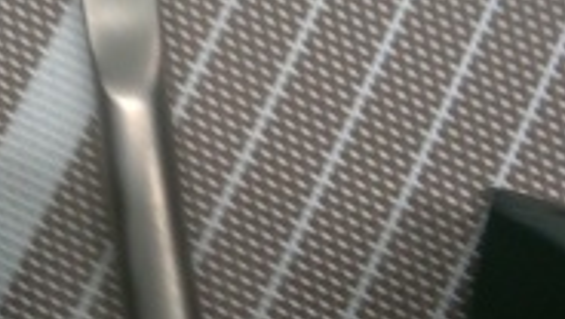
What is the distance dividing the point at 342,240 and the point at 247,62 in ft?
0.10

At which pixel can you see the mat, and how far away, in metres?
(437, 13), 0.115 metres

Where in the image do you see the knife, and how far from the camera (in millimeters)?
[148,170], 99 millimeters

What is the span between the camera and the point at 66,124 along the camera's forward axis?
0.332ft

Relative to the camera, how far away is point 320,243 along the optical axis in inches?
4.26

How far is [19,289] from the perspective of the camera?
98 millimetres

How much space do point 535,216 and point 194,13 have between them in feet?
0.18

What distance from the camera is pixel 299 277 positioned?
0.11 m

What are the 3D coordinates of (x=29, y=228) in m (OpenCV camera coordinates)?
(-0.039, 0.011, 0.099)

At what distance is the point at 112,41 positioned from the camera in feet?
0.33

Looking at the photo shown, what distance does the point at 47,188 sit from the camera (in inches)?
3.93

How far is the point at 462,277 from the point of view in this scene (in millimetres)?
113

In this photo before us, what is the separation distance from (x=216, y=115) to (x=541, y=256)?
0.05m

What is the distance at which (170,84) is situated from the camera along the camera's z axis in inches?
4.11

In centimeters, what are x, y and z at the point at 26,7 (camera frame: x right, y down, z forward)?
(-4.0, -2.4, 10.1)
